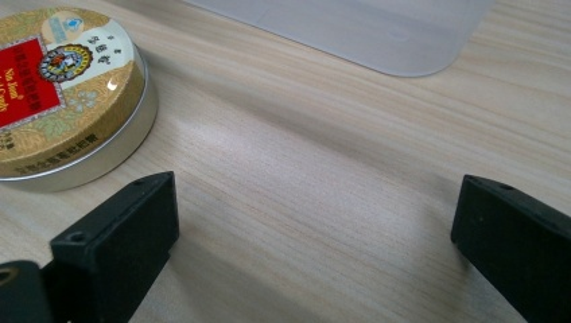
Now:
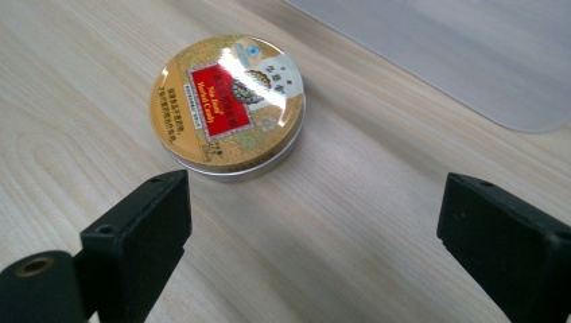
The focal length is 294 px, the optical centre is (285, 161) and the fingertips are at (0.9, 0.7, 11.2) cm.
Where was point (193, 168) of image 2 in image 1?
out of view
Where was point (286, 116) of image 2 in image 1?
[110, 89]
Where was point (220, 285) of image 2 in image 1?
out of view
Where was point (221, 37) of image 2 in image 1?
[30, 12]
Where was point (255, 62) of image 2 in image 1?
[74, 35]
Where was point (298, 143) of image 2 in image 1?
[153, 129]
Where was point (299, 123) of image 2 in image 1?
[136, 98]
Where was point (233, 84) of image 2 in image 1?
[42, 62]
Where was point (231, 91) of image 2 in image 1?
[38, 70]
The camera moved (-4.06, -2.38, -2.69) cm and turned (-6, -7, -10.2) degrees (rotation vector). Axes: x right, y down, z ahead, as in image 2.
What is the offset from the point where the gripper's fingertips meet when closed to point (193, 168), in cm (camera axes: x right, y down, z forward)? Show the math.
Same point in image 1: out of view, so can't triangulate
Estimated depth ≈ 12.5 cm
Right of the camera = (x - centre x) · depth / focal length = (193 - 285) · 12.5 / 294 = -3.9 cm
Down from the camera = (y - centre y) · depth / focal length = (168 - 161) · 12.5 / 294 = 0.3 cm
Offset = (right, down, depth) - fingertips = (-3.9, 0.3, 12.5) - (0.9, 0.7, 11.2) = (-4.8, -0.4, 1.3) cm
Would the fingertips close on that exact spot? maybe
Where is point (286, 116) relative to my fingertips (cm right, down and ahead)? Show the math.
Same point in image 1: (110, 89)
Lens distortion: small
Without the rotation = (110, 89) rotated by (6, 7, 10.2) degrees = (168, 34)
Parallax in x = 168 - 286 = -118 px
Pixels from centre = 168 - 285 = -117 px
Depth = (focal length · move right - pixels from centre · move ahead) / parallax = (294 · (-4.06) - (-117) · (-2.69)) / (-118) = (-1193.64 - 314.73) / (-118) = -1508.37 / (-118) = 12.8 cm
Right of the camera = (x - centre x) · depth / focal length = (286 - 285) · 12.8 / 294 = 0.0 cm
Down from the camera = (y - centre y) · depth / focal length = (116 - 161) · 12.8 / 294 = -2.0 cm
Offset = (right, down, depth) - fingertips = (0.0, -2.0, 12.8) - (0.9, 0.7, 11.2) = (-0.9, -2.7, 1.6) cm
Would the fingertips close on that exact spot? no
